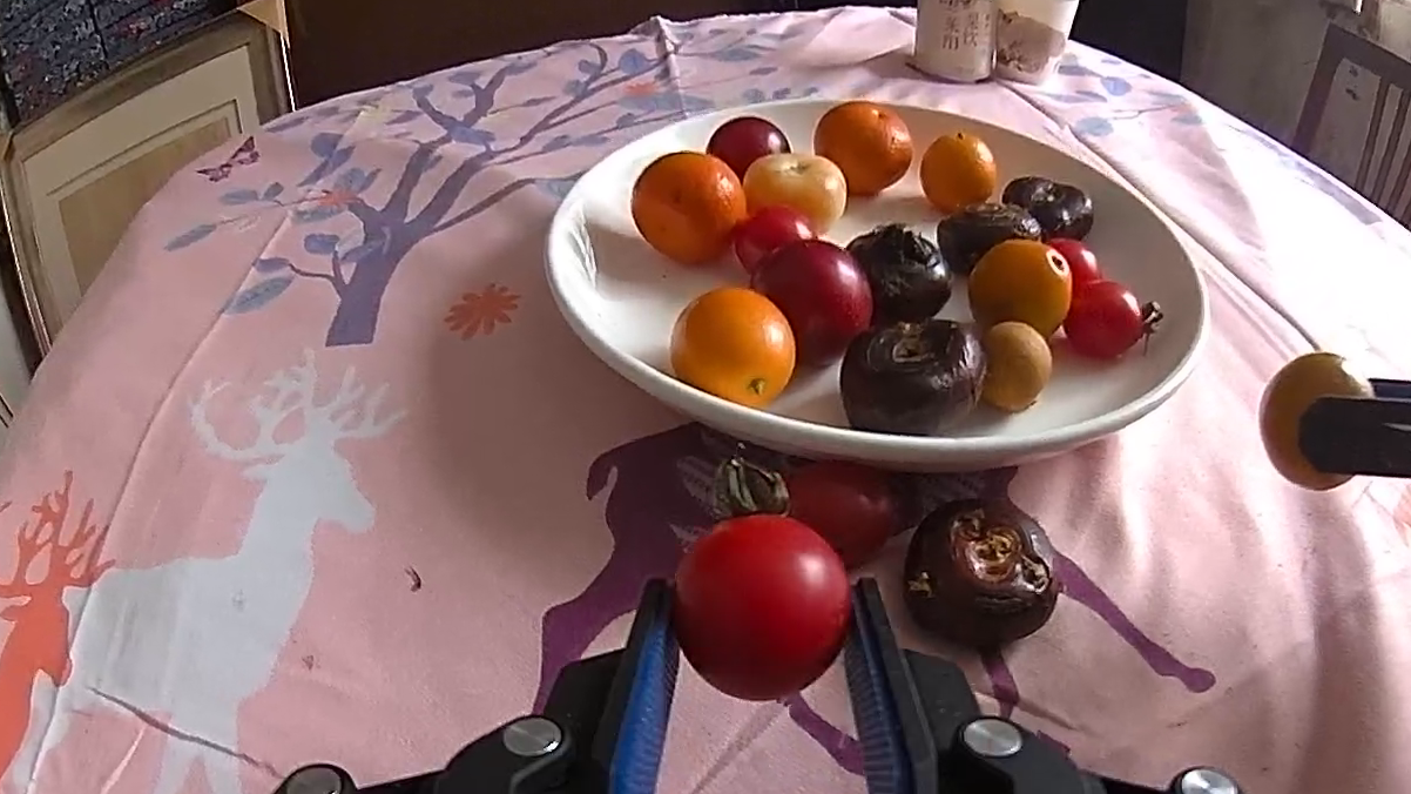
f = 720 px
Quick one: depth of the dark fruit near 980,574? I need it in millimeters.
169mm

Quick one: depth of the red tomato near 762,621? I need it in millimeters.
105mm

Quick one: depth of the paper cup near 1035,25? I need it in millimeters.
478mm

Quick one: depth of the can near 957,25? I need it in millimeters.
480mm

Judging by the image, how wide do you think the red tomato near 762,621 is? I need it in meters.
0.028m

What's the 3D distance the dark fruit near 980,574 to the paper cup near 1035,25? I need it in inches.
19.6in

